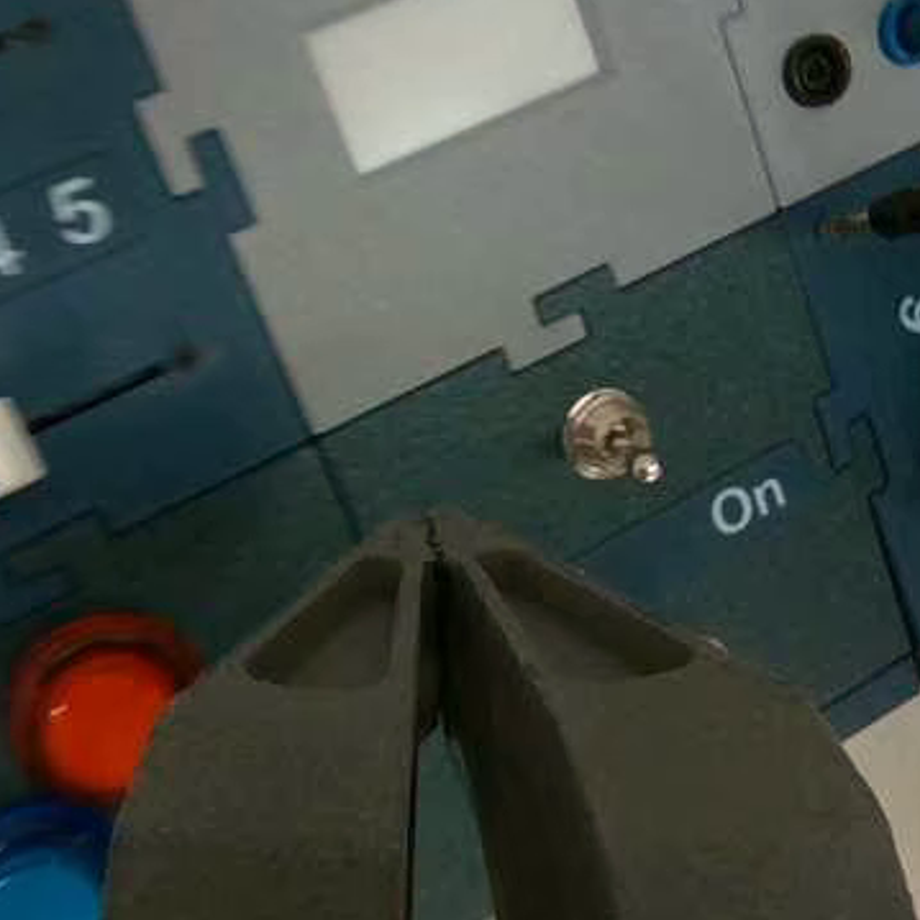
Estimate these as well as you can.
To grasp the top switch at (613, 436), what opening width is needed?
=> Something like 1.7 centimetres.
